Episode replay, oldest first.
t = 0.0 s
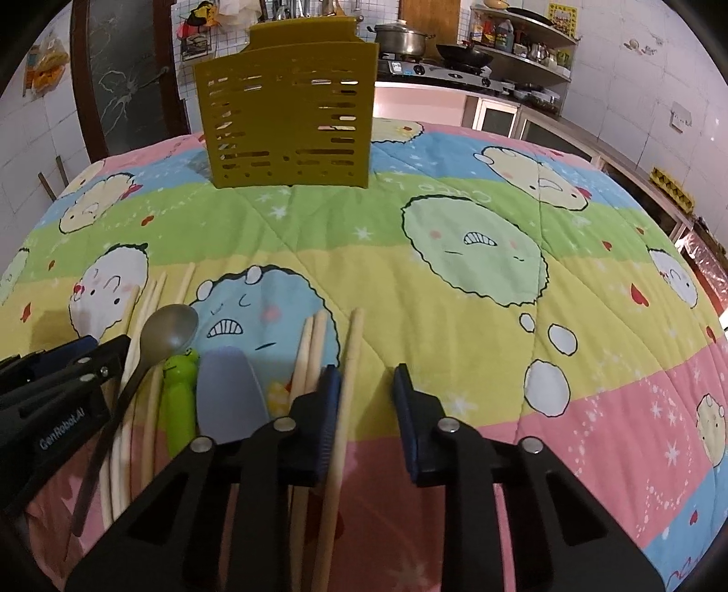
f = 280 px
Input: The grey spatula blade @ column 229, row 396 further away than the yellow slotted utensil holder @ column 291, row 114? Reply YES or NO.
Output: NO
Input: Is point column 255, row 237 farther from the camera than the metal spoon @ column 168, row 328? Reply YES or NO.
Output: YES
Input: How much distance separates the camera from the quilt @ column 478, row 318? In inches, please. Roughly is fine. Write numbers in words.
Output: Six inches
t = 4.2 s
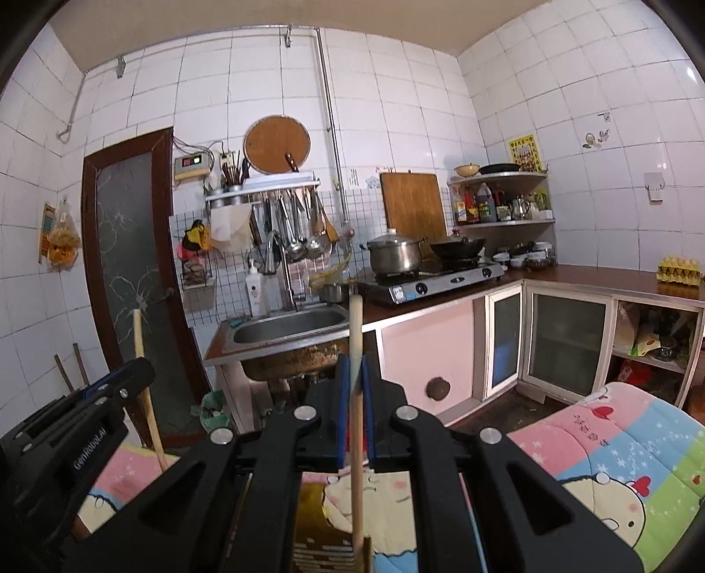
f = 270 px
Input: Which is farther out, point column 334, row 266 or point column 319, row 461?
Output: Point column 334, row 266
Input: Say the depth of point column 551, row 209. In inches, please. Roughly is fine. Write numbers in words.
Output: Fifty-seven inches
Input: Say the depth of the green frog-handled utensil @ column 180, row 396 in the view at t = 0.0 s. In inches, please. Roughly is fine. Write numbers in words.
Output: Four inches
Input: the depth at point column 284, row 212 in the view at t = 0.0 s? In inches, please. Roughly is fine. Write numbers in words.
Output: Eight inches
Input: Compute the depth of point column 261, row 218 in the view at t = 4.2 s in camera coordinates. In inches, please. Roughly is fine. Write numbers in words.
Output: Fifty inches
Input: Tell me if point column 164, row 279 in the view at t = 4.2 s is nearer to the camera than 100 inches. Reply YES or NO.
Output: YES
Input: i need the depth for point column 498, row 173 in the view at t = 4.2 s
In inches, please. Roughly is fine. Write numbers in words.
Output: Fifty-seven inches
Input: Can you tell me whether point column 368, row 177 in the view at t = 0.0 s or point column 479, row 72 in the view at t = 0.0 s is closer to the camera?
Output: Point column 368, row 177 in the view at t = 0.0 s
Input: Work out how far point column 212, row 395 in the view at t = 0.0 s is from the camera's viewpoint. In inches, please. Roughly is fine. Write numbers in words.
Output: Four inches
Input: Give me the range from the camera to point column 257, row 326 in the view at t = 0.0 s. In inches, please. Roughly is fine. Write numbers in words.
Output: Five inches
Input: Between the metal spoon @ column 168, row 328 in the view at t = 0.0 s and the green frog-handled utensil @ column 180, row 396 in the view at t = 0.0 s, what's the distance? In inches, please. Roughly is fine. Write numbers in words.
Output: Two inches
